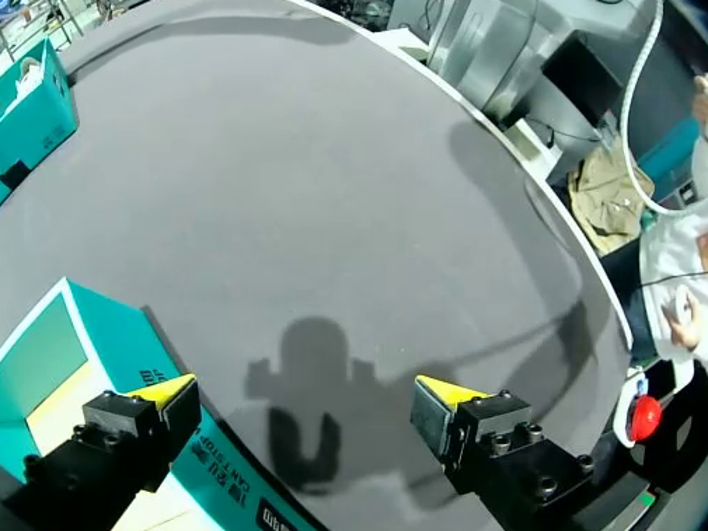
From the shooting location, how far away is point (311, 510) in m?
0.24

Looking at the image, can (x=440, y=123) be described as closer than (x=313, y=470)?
No

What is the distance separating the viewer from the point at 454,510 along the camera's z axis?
26.6 cm

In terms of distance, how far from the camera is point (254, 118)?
37.9 centimetres

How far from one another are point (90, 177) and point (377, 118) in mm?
456

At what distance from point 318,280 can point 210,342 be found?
136 millimetres

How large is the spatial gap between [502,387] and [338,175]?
1.144 feet

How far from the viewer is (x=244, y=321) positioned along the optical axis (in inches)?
11.56

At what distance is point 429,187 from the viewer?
0.40 meters

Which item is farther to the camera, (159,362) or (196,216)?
(196,216)

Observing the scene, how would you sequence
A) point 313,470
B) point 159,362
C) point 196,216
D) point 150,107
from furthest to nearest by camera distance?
point 150,107
point 196,216
point 313,470
point 159,362

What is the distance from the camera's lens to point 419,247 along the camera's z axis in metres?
0.36

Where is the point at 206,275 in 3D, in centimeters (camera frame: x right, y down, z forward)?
(-16.2, 1.0, 30.0)

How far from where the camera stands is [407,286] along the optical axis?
343 mm

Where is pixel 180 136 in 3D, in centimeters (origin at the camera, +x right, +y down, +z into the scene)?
(-24.6, -19.2, 34.7)

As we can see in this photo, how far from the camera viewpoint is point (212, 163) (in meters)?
0.34

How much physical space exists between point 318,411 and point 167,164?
0.37m

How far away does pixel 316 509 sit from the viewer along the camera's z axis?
0.24 m

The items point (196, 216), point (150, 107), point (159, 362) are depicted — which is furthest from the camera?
point (150, 107)

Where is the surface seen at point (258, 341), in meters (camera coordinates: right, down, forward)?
(-0.098, 0.079, 0.291)

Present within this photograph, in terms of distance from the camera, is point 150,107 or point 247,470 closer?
point 247,470

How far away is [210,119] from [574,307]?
2.124 feet

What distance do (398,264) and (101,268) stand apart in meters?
0.37
